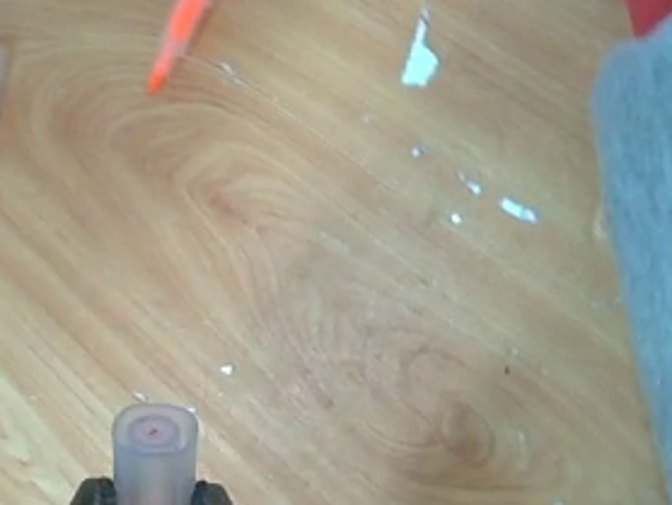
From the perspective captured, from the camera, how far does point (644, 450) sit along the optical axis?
209 mm

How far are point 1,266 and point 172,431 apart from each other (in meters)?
0.15

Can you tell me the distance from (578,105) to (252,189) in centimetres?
7.6

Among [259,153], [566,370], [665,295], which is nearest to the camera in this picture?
[665,295]

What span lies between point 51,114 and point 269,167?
68 mm

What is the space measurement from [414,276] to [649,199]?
0.06 meters

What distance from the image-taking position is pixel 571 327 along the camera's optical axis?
216mm

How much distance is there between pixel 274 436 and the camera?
9.15 inches

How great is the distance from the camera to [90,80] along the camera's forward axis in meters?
0.26

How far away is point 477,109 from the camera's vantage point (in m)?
0.23

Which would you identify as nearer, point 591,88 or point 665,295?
point 665,295

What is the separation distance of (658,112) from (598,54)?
0.117 feet

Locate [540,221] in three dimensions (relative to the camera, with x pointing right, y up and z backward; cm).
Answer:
(4.4, 0.6, -22.0)

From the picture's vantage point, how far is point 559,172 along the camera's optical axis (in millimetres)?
220

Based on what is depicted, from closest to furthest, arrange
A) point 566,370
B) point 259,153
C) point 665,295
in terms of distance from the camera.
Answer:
point 665,295
point 566,370
point 259,153

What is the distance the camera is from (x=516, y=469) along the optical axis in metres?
0.21

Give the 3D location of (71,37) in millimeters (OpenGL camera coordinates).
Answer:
(-73, 59, -260)

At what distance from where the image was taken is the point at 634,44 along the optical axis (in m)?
0.19

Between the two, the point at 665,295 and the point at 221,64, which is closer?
the point at 665,295

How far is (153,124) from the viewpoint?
250mm

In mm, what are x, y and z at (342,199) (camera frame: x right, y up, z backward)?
(1, 12, -233)

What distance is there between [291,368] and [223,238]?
0.124ft
